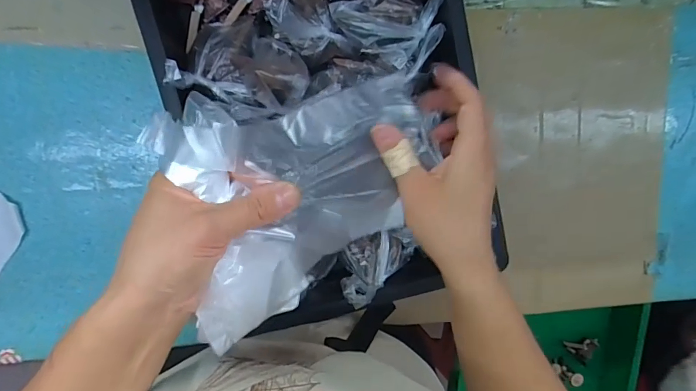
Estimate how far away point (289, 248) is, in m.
0.256
